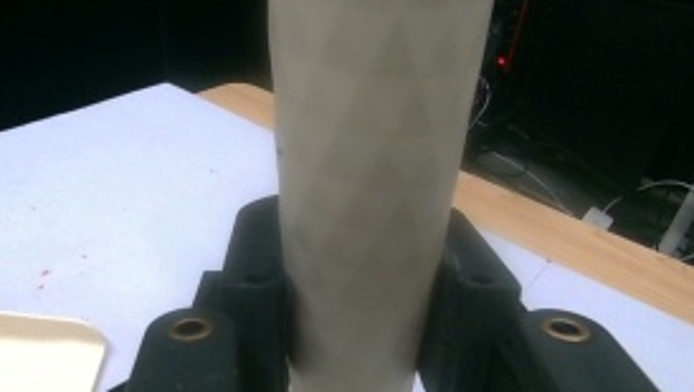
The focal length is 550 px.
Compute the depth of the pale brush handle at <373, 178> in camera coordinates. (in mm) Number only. 66
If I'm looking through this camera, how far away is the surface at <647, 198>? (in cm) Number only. 157.1
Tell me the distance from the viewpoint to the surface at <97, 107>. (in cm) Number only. 48.1
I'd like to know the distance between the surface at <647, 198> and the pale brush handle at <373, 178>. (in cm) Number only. 171.0
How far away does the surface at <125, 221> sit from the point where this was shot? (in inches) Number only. 13.6
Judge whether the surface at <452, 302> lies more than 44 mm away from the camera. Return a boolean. True
